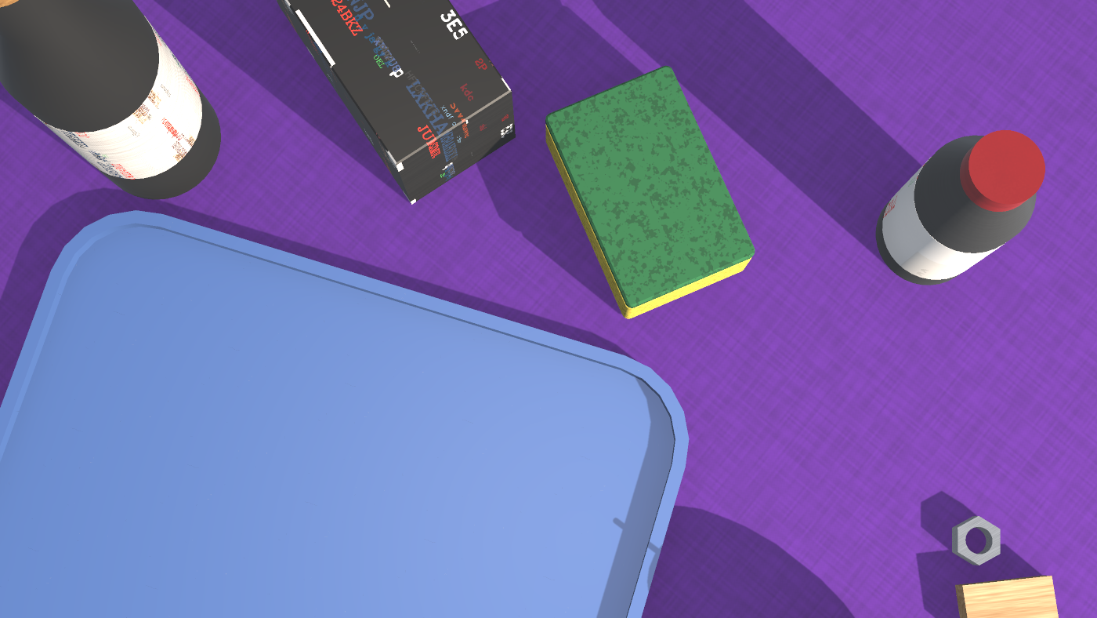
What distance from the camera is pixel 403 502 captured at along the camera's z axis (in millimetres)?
686

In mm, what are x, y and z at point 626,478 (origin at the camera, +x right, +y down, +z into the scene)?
(36, 78, 688)

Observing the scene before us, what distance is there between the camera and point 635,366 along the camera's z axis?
2.261ft

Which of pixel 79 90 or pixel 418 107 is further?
pixel 418 107

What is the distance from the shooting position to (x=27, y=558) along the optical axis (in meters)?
0.683

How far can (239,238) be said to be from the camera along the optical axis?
69.9cm

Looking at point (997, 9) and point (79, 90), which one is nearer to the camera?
point (79, 90)

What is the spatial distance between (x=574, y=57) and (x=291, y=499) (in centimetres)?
25.1

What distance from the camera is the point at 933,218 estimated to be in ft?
2.029

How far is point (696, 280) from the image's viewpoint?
2.199ft

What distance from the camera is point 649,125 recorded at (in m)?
0.679

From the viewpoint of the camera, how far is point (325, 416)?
69.3 centimetres

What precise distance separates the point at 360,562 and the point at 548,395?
0.378 ft

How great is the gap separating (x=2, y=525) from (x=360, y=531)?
0.165 metres

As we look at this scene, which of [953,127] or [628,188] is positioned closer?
[628,188]

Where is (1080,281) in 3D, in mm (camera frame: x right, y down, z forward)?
(252, -13, 706)

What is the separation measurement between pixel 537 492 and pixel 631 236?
126mm
